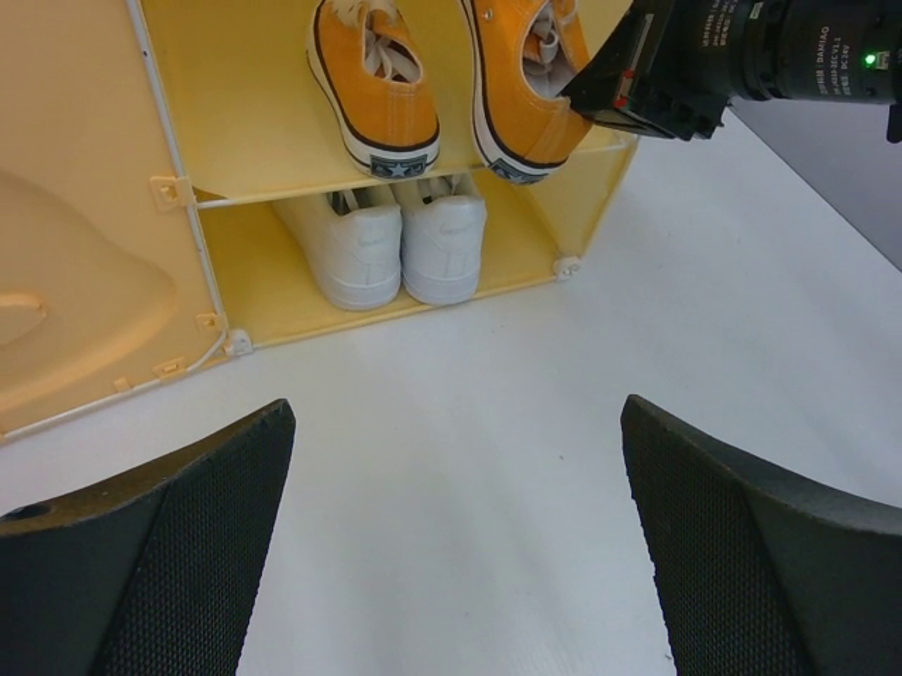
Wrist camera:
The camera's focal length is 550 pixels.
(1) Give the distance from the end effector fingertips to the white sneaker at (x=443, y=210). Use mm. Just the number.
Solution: 321
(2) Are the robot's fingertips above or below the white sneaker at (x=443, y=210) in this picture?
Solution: below
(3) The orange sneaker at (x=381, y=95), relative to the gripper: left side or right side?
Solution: left
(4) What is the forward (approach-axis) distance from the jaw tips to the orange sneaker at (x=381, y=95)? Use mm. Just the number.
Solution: 260
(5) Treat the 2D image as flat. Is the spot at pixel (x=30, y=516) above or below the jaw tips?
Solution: below
